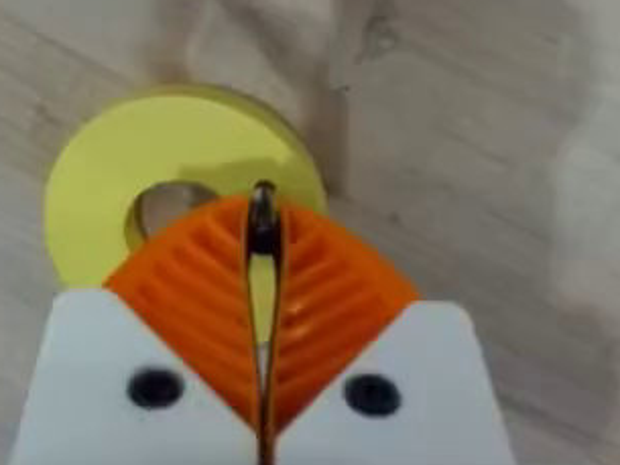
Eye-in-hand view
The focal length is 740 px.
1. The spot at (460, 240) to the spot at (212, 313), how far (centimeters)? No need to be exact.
11 centimeters or so.
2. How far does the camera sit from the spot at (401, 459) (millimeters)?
The camera is 131 millimeters from the spot at (401, 459).
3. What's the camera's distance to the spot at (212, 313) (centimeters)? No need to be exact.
The camera is 17 centimeters from the spot at (212, 313).
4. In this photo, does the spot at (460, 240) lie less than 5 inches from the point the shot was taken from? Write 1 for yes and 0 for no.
0
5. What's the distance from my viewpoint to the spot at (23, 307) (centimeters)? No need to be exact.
I'd say 27 centimeters.
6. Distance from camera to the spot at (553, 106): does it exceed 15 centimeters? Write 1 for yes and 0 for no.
1
